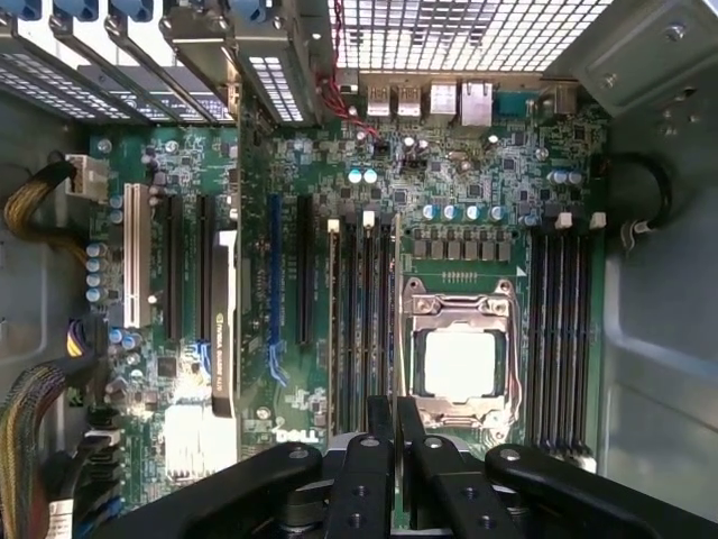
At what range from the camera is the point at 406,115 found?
0.256 m

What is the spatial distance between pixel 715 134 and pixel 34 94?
322mm

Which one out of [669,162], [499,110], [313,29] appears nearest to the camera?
[313,29]

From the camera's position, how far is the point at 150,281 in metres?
0.273

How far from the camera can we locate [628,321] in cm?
25.5

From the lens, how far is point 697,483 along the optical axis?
198 millimetres

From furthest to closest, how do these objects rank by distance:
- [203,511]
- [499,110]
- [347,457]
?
[499,110] → [347,457] → [203,511]

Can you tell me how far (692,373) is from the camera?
202mm

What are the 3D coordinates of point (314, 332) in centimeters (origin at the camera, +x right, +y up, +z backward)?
(-2.7, -3.6, -27.6)

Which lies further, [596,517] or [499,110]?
[499,110]

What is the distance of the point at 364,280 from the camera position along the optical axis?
271 millimetres

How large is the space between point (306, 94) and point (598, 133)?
7.22 inches

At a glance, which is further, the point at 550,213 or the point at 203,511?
the point at 550,213

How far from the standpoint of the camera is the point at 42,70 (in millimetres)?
192

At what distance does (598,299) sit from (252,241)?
0.213 metres

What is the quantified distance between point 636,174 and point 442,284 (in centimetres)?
12.4

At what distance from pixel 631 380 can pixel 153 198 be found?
0.298 meters

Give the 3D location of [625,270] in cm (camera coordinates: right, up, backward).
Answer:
(15.9, 0.3, -26.0)

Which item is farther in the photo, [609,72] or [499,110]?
[499,110]

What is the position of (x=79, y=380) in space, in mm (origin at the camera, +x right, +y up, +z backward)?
(-139, -52, -217)

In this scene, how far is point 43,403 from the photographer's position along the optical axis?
0.654 feet

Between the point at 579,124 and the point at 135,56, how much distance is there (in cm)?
24.8

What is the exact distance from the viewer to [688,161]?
20.5cm
